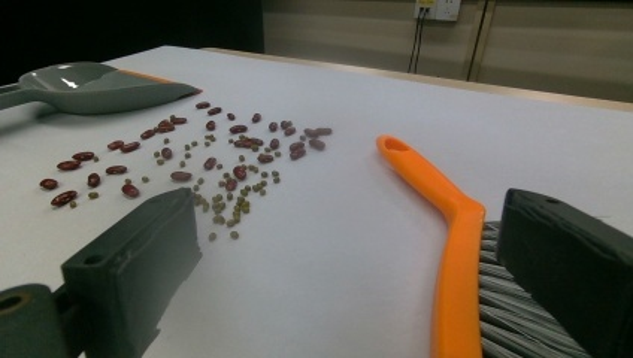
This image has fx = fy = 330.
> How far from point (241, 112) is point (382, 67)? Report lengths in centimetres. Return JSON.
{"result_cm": 130.2}
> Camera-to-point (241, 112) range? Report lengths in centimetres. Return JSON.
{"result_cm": 35.0}
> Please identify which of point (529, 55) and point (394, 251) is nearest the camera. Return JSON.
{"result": "point (394, 251)"}
